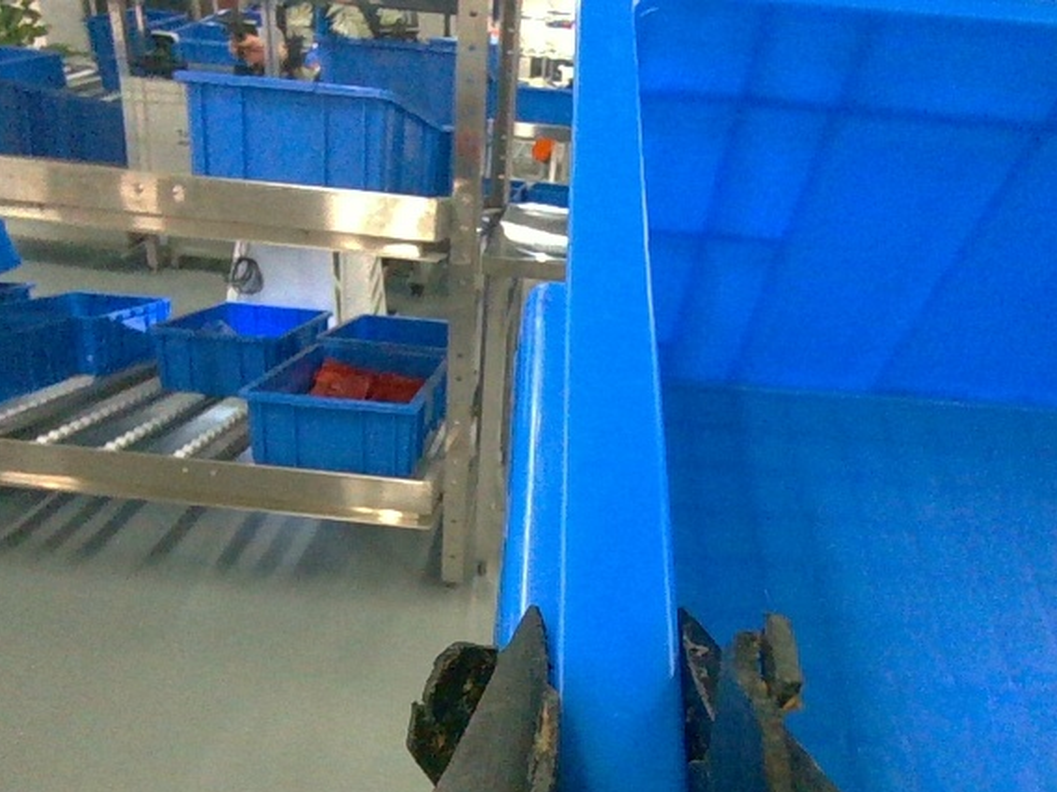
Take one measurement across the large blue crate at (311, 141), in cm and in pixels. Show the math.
True size ~ 15.6 cm
Opposite edges: (308, 184), (317, 85)
Size in the image = sqrt((317 - 308)**2 + (184 - 85)**2) = 99 px
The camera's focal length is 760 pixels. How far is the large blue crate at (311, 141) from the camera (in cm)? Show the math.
Distance = focal length * true size / size in the image = 760 * 15.6 / 99 = 119.8 cm
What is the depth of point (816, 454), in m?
0.305
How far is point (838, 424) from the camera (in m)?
0.315
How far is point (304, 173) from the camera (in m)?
1.263
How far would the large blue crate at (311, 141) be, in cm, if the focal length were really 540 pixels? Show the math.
Distance = focal length * true size / size in the image = 540 * 15.6 / 99 = 85.1 cm
